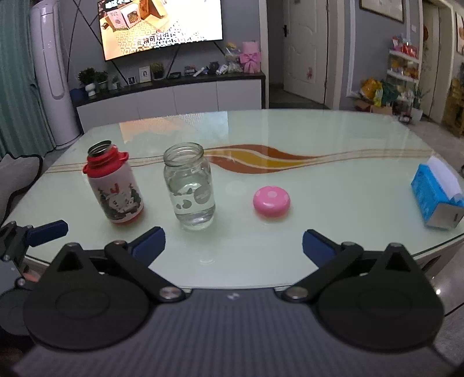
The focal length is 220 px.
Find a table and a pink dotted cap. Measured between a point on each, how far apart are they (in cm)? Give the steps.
Table: pixel (290, 130), depth ~ 58.3 cm
Pink dotted cap: pixel (271, 201), depth ~ 33.4 cm
Gap in the image plane ~ 20.6 cm
Depth gap = 58.3 - 33.4 = 24.9 cm
Distance = sqrt(gap in the image plane**2 + depth gap**2) = sqrt(20.6**2 + 24.9**2) = 32.3 cm
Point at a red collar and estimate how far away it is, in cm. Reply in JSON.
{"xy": [107, 164], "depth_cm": 27.5}
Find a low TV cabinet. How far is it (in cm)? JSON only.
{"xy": [174, 93], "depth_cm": 167.7}
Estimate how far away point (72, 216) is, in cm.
35.8
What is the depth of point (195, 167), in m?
0.28
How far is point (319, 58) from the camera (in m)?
1.94
